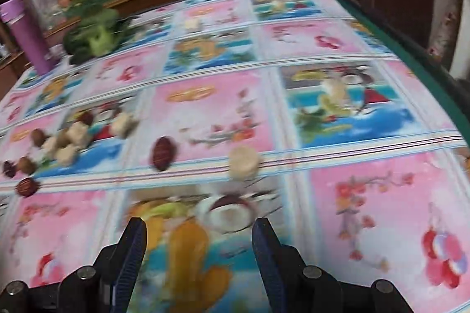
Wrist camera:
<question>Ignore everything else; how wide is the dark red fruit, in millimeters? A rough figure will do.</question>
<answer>Maybe 22 mm.</answer>
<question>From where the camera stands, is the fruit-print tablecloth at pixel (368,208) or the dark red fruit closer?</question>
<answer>It's the fruit-print tablecloth.</answer>
